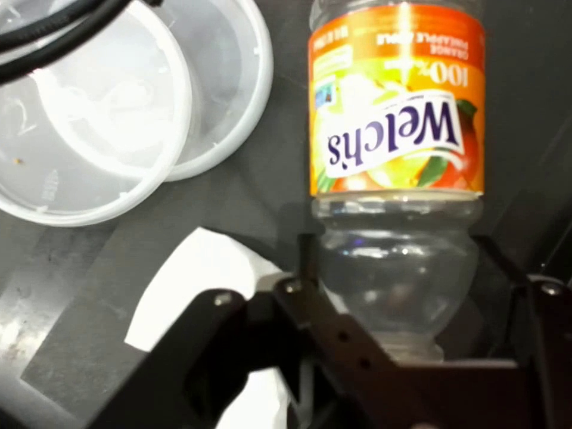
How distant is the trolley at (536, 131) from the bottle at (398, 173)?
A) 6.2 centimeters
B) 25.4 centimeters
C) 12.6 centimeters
C) 12.6 centimeters
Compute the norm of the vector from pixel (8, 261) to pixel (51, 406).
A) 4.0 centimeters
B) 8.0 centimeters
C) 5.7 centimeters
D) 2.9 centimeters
B) 8.0 centimeters
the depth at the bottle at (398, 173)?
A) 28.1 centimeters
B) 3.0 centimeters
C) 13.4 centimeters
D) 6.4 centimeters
C) 13.4 centimeters
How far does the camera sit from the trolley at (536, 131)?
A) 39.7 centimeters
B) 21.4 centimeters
B) 21.4 centimeters
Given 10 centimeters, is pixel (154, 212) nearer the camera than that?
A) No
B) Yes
A) No
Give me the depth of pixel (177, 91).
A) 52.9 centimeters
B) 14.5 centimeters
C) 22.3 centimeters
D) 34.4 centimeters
C) 22.3 centimeters
